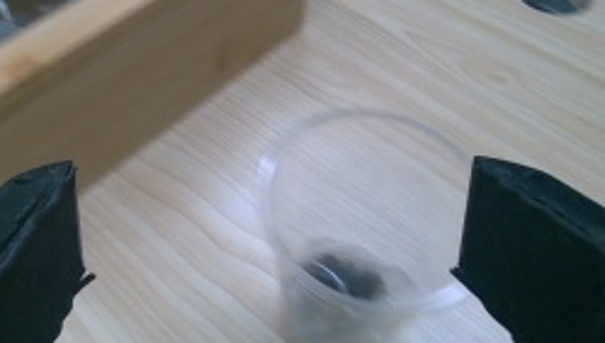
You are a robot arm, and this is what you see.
(1) Let me know whether pixel (91, 103) is farther from the camera than 5 inches.
Solution: yes
(2) How much farther from the viewer is the cup located at (358, 225) than pixel (526, 268)?
Solution: My estimate is 5.0 inches.
(3) What's the length of the vector from the cup located at (358, 225) to pixel (217, 93)?
Solution: It's about 5.4 inches.
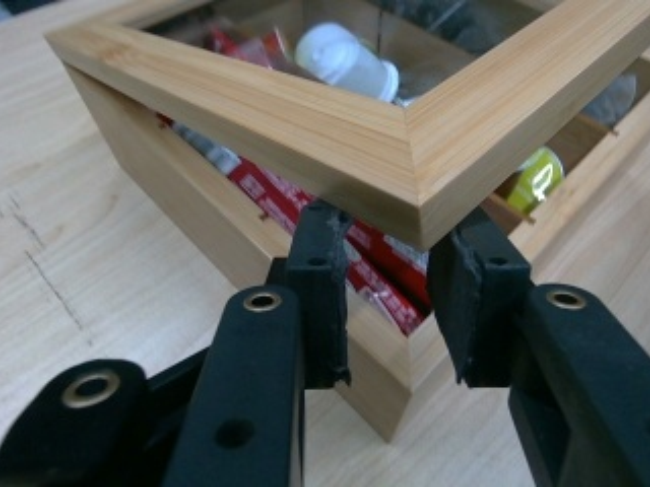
(4) Let me know whether the white capsule located at (344, 61) is farther from the camera than 6 inches.
Solution: yes
(5) How much farther from the viewer is the green capsule located at (537, 175) than pixel (606, 319)?
Solution: My estimate is 5.0 inches.
(6) What's the length of the vector from the white capsule located at (344, 61) to pixel (445, 228)?
Solution: It's about 6.1 inches.
